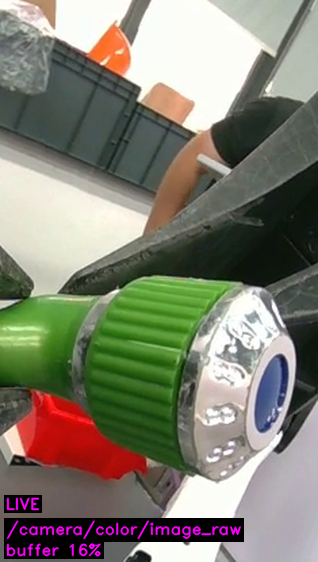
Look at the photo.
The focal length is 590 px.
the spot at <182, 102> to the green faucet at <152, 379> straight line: 2.43 metres
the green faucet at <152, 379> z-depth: 0.10 metres
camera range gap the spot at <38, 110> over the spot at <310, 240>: 1.90 metres
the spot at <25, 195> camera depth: 2.18 metres
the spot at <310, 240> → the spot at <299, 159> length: 0.03 metres
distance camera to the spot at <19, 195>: 2.17 metres
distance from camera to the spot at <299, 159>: 0.20 metres
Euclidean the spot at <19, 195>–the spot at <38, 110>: 0.30 metres
